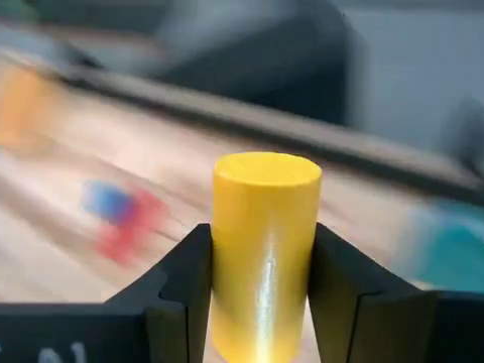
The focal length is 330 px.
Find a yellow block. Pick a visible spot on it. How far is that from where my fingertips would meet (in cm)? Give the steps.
Where the fingertips would meet: at (250, 240), depth ≈ 10.9 cm
Yellow block: at (266, 182), depth ≈ 8.1 cm
Forward = object depth - fingertip depth = 8.1 - 10.9 = -2.8 cm
Right of the fingertips ≈ 0.1 cm
Down from the fingertips ≈ -1.9 cm
Total distance = √(forward² + right² + down²) = √((-2.8)² + 0.1² + (-1.9)²) = 3.4 cm
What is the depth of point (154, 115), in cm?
47.7
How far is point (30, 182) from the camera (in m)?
0.489
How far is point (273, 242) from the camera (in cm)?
8.3
